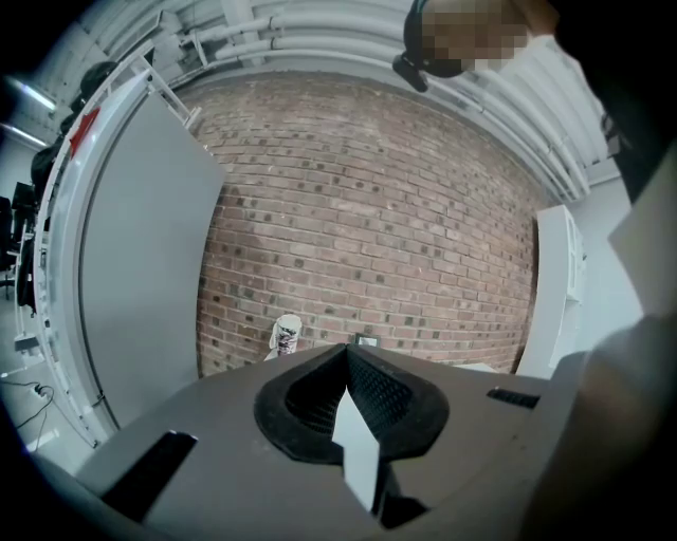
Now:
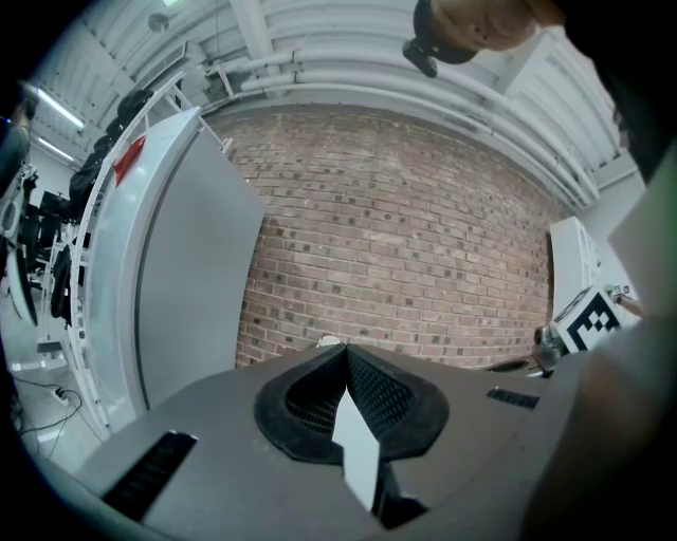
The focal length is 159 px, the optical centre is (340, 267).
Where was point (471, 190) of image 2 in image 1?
[455, 165]
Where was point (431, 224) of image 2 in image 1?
[408, 195]
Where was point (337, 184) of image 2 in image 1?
[306, 149]
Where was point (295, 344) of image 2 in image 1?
[256, 324]
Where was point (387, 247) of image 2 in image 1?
[357, 218]
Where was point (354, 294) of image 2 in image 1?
[319, 268]
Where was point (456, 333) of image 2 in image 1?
[432, 315]
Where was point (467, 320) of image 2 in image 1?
[444, 302]
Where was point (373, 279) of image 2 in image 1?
[341, 253]
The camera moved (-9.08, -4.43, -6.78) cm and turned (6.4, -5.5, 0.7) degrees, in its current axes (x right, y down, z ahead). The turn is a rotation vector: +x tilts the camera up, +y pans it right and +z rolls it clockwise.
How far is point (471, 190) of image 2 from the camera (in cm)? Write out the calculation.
Same point in image 1: (455, 165)
Lens distortion: too large to triangulate
Estimated depth ≈ 78.7 cm
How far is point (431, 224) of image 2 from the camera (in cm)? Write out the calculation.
Same point in image 1: (408, 195)
Lens distortion: too large to triangulate
Estimated depth ≈ 76.3 cm
